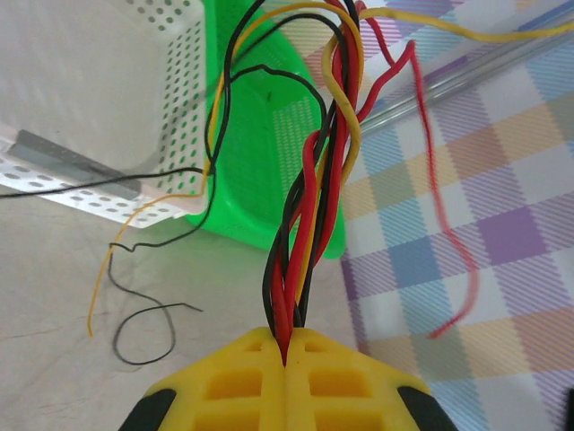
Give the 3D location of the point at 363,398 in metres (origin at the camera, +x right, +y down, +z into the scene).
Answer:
(0.014, 0.031, 0.060)

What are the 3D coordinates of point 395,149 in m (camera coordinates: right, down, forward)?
(0.255, -0.150, 0.787)

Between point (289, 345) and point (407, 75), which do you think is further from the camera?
point (407, 75)

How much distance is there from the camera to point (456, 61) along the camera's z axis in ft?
2.291

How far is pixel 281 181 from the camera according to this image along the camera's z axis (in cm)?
57.8

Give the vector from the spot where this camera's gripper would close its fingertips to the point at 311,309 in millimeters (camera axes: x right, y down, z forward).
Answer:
(46, 111, 463)

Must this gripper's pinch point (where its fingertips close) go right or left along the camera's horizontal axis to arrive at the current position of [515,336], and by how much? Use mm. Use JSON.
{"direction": "right", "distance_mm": 388}

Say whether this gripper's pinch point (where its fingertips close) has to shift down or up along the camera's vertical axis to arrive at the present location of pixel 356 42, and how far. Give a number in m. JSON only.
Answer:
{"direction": "up", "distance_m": 0.083}

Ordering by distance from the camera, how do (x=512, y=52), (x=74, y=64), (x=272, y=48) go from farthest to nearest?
(x=512, y=52) → (x=272, y=48) → (x=74, y=64)

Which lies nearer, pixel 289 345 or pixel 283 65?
pixel 289 345

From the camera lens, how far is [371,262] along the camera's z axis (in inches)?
29.72

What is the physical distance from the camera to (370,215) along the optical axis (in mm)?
784

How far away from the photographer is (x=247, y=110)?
58.5 cm

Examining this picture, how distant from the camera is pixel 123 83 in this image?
380mm

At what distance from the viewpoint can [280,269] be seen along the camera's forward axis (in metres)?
0.086

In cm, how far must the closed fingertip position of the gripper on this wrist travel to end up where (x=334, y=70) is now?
7.9

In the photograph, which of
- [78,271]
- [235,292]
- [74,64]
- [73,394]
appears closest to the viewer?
[73,394]

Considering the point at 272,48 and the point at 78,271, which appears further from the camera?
the point at 272,48

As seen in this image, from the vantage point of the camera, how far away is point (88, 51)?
0.356 meters

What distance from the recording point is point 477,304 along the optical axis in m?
0.623

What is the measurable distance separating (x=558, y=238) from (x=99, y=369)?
682 mm

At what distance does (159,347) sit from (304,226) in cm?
28.2

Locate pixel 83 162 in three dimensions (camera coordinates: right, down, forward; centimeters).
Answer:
(-12.7, -3.4, 22.4)

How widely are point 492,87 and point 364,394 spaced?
805 mm

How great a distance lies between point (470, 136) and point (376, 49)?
0.257 metres

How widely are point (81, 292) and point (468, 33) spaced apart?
71.4 centimetres

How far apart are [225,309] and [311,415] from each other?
1.180 feet
